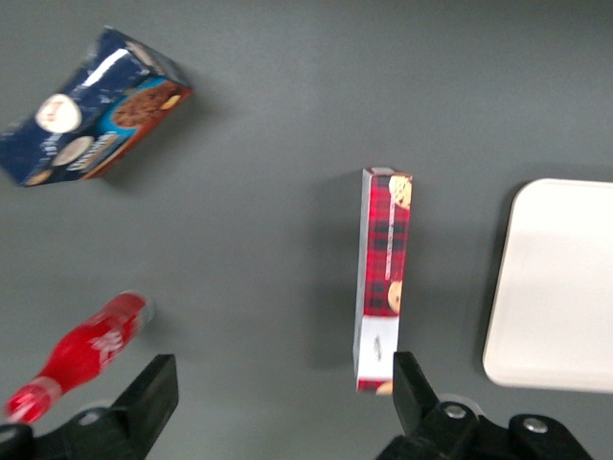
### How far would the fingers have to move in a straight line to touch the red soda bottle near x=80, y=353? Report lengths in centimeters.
26.7 cm.

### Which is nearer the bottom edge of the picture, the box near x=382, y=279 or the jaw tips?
The jaw tips.

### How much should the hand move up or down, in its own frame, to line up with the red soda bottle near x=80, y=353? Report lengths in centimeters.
8.3 cm down.

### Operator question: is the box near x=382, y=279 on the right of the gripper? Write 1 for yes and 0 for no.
1

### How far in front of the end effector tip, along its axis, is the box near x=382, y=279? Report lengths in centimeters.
19.7 cm.

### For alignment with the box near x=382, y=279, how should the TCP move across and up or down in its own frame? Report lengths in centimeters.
8.5 cm right, 2.4 cm down.

